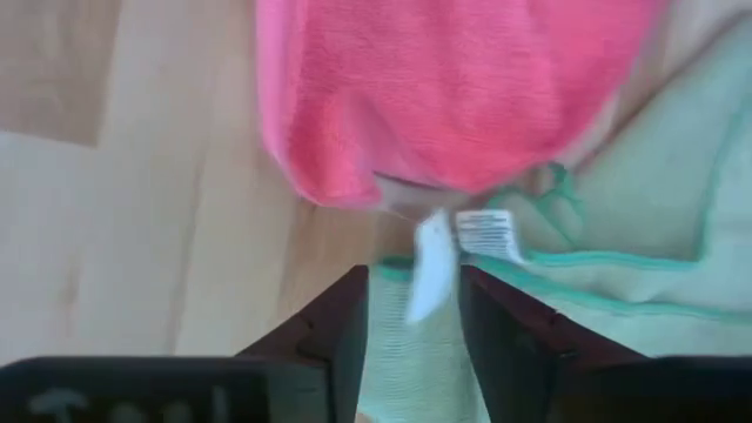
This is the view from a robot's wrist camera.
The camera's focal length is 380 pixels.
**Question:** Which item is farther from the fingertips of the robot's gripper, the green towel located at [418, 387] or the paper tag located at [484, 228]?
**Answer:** green towel

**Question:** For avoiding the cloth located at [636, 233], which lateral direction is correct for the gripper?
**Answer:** left

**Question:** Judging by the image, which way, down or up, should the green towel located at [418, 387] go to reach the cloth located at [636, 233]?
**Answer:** up

